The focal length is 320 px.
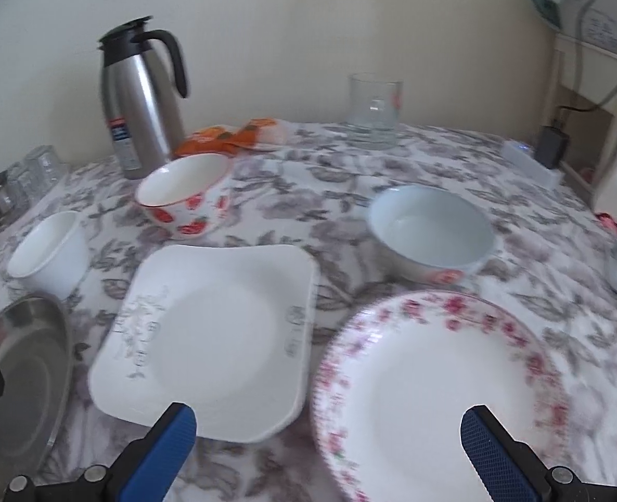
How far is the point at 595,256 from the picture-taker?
29.5 centimetres

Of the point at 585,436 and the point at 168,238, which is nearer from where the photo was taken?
the point at 585,436

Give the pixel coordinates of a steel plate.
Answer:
[15,391]

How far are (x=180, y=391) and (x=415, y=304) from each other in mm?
189

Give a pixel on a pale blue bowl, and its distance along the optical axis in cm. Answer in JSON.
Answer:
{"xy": [428, 231], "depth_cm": 29.6}

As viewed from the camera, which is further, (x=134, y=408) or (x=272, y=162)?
(x=272, y=162)

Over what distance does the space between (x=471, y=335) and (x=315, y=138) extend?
0.410m

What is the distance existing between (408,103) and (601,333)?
53.4cm

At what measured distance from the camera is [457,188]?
0.393 metres

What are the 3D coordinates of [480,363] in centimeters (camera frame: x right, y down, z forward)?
(13.3, 8.2, 20.9)

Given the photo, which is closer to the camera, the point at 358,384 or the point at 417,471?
the point at 417,471

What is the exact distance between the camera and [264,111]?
23.81 inches

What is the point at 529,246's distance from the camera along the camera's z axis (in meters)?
0.305

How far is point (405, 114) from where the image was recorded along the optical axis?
1.958ft

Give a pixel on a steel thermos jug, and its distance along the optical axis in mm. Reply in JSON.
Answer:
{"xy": [138, 101], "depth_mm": 416}

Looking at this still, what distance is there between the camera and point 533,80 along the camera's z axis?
502mm

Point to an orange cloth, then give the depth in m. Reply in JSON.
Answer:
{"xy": [237, 135], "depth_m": 0.475}

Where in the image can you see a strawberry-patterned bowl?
[188, 195]

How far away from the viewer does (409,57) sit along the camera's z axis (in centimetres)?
52.3

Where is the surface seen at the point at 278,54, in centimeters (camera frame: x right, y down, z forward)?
(-6.2, -38.1, 53.1)

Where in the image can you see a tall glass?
(374, 108)

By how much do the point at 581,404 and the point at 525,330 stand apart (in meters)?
0.089

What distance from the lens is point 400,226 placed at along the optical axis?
29.7cm
